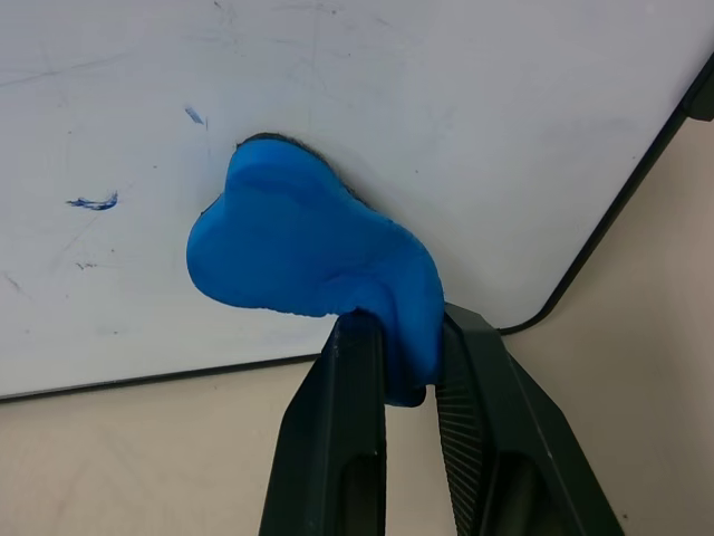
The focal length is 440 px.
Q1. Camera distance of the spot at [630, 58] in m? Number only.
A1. 0.078

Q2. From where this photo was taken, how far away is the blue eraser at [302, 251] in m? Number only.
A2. 0.085

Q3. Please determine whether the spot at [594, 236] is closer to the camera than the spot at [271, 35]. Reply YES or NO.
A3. NO.

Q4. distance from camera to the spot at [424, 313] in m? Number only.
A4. 0.084

